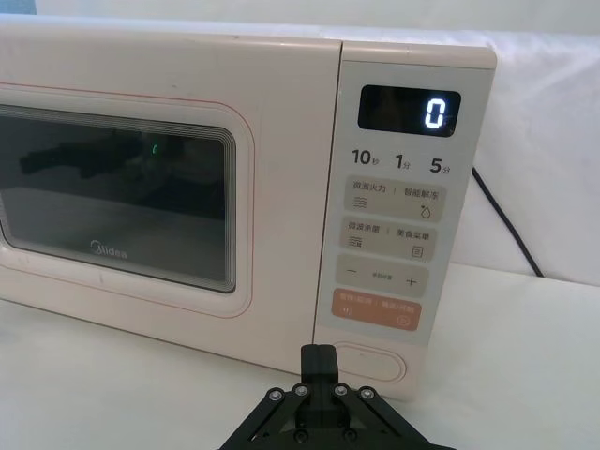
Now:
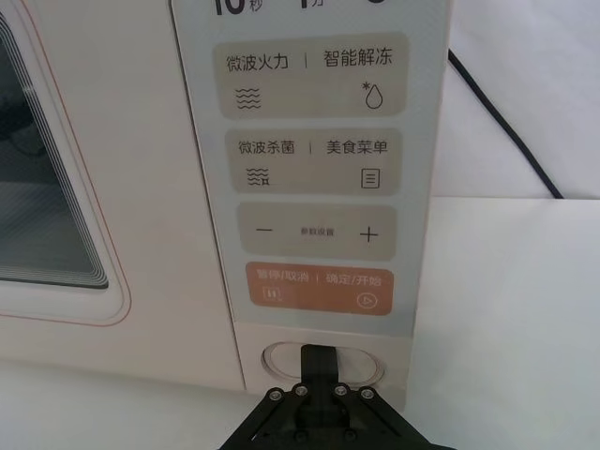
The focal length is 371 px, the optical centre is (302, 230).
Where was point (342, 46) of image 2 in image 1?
[414, 187]
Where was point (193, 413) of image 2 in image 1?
[268, 388]
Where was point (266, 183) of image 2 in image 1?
[359, 245]
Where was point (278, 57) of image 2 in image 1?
[381, 186]
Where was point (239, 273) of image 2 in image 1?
[328, 294]
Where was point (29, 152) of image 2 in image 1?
[216, 205]
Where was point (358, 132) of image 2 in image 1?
[415, 227]
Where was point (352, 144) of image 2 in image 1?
[411, 233]
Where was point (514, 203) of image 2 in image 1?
[505, 276]
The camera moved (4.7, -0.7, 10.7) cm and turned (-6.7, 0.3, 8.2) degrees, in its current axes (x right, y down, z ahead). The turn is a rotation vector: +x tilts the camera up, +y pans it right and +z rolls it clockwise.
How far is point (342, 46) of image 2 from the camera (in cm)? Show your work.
In image 1: (414, 187)
Lens distortion: small
Corrected for the turn = (414, 187) rotated by (6.7, -0.3, -8.2) degrees = (404, 127)
Parallax in y = 127 − 46 = 81 px
Pixels from centre = 127 − 230 = -103 px
Depth = (focal length × move down − pixels from centre × move ahead) ÷ parallax = (371 × (-0.7) − (-103) × 10.7) ÷ 81 = (-259.7 − (-1102.1)) ÷ 81 = 842.4 ÷ 81 = 10.4 cm
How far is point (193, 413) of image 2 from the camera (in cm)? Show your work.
In image 1: (268, 388)
Lens distortion: small
Corrected for the turn = (268, 388) rotated by (6.7, -0.3, -8.2) degrees = (286, 342)
Parallax in x = 286 − 193 = 93 px
Pixels from centre = 286 − 302 = -16 px
Depth = (focal length × move right − pixels from centre × move ahead) ÷ parallax = (371 × 4.7 − (-16) × 10.7) ÷ 93 = (1743.7 − (-171.2)) ÷ 93 = 1914.9 ÷ 93 = 20.6 cm
